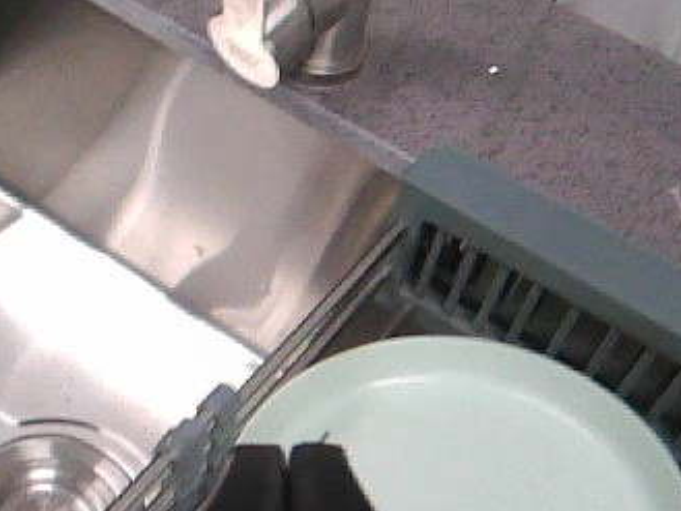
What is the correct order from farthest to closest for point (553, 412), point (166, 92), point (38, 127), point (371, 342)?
1. point (38, 127)
2. point (166, 92)
3. point (371, 342)
4. point (553, 412)

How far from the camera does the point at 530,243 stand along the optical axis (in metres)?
0.45

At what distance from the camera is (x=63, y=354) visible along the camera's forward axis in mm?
586

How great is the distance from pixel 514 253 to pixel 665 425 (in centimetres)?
10.0

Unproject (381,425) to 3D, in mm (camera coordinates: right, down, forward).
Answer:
(17, 71, 428)

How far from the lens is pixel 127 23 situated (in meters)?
0.53

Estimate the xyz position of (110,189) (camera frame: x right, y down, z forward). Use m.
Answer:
(-0.134, -0.039, 0.595)

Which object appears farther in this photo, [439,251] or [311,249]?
[311,249]

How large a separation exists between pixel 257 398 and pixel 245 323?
189 mm

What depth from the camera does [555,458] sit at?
41.8cm

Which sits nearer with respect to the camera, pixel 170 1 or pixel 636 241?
pixel 636 241

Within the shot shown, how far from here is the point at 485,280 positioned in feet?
1.55

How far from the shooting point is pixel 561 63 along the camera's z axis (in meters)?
0.55

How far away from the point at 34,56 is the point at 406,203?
9.52 inches

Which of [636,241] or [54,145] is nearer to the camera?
[636,241]

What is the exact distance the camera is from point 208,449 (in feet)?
1.24

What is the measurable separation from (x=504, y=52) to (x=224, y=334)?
0.22m

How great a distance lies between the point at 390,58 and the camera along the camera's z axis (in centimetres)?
52.6

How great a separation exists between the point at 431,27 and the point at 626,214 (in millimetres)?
154

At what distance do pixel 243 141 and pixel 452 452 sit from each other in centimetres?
19.4

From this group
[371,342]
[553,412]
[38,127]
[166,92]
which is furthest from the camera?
[38,127]

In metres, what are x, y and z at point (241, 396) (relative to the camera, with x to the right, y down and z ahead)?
(-0.039, 0.055, 0.398)

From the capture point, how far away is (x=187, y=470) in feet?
1.21
